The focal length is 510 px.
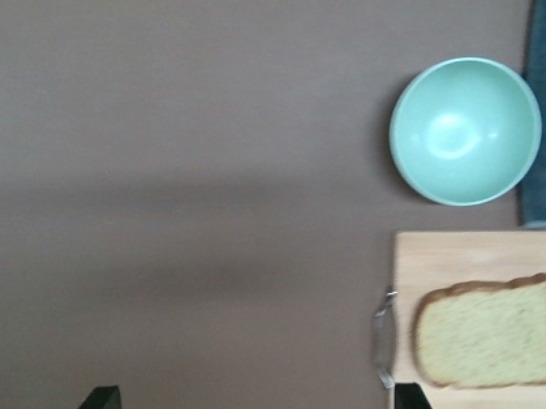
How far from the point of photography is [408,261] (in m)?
0.510

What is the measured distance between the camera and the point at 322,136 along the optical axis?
0.510 m

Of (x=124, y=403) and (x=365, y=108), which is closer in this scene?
(x=365, y=108)

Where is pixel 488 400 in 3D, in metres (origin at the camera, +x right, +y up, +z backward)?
(0.230, -0.210, -0.524)

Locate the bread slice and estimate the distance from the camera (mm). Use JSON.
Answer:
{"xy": [485, 332], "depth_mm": 514}

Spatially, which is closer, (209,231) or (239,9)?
(239,9)

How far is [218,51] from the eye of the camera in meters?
0.505

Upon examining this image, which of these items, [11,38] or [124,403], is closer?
[11,38]

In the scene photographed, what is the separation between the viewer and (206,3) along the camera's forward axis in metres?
0.499

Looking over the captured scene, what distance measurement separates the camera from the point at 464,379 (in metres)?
0.523

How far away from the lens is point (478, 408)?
52.6 centimetres

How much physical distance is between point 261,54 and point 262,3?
4.8cm

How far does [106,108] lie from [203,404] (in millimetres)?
334

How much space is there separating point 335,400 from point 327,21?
1.306ft

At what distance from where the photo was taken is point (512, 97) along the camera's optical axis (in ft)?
1.492

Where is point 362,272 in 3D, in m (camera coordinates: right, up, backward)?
(0.095, -0.072, -0.526)

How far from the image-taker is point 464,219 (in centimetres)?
51.2
